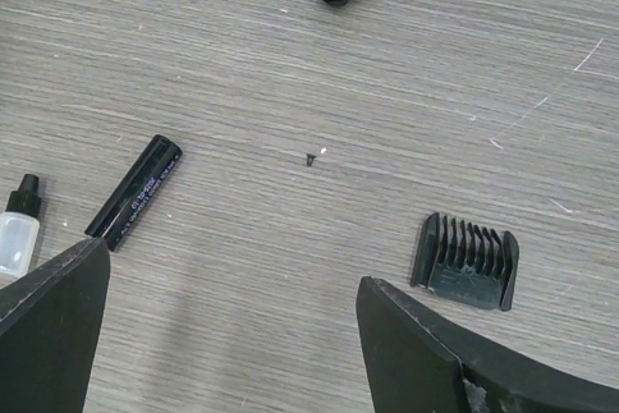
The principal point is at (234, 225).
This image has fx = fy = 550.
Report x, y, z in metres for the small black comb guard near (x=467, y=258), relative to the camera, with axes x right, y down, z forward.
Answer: [0.118, 0.017, 0.279]
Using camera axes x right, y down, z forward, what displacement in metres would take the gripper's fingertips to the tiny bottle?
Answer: [-0.107, -0.018, 0.132]
